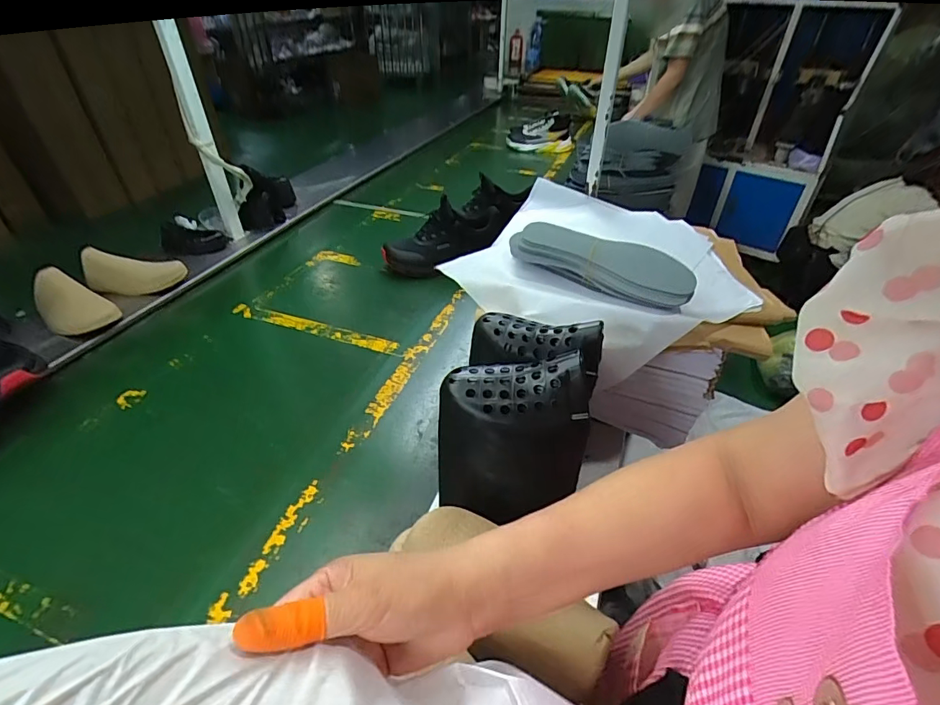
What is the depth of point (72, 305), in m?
0.925
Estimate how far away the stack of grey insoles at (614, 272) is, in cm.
66.0
